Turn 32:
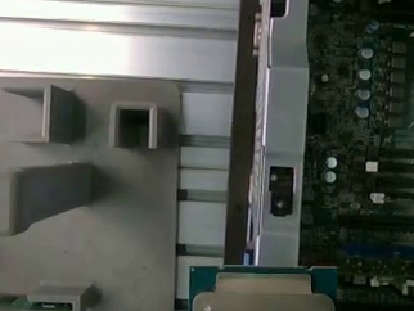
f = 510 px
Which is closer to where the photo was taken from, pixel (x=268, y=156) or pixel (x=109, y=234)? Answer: Pixel (x=268, y=156)
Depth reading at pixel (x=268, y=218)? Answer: Approximately 20.3cm
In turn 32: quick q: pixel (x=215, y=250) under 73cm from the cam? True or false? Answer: True
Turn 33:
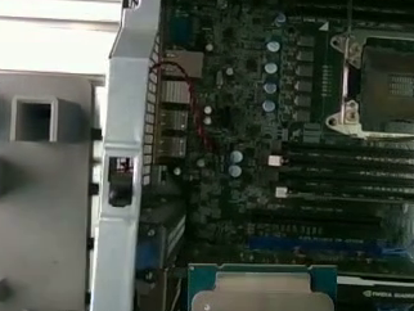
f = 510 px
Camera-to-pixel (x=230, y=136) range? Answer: Approximately 35.2cm
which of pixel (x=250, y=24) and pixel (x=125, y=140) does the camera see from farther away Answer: Pixel (x=250, y=24)
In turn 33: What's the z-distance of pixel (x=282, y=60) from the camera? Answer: Approximately 34.7cm
